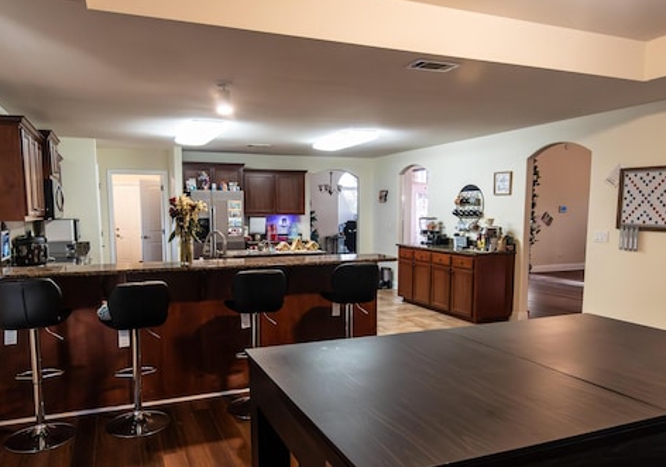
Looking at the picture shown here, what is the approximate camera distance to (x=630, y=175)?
16.0ft

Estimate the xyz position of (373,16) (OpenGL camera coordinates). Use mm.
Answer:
(220, 1248, -2730)

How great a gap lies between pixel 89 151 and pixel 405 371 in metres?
5.93

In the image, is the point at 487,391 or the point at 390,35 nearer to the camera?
the point at 487,391

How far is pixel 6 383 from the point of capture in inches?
114

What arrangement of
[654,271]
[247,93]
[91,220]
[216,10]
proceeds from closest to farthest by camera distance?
[216,10] → [247,93] → [654,271] → [91,220]

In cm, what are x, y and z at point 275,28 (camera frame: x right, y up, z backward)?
(-32, 110, -249)

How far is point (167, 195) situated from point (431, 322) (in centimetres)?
491

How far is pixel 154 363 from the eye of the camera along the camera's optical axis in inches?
130

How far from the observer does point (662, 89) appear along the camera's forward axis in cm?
410

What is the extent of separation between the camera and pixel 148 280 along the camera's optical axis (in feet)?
10.6

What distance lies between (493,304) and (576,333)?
3.86 m

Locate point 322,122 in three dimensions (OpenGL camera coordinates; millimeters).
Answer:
(-136, 1234, -5166)

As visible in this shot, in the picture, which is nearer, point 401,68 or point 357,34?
point 357,34

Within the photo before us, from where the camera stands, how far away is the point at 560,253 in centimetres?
1086

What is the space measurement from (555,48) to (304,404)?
3.11 metres

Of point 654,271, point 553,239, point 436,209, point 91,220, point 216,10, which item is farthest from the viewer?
point 553,239

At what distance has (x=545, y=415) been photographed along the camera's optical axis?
1.36 metres

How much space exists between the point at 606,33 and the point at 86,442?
14.8ft

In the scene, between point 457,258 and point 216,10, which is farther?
point 457,258

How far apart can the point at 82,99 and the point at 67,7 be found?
1972 millimetres

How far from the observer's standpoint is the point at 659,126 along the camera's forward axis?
4.65 m

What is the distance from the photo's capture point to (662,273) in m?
4.64
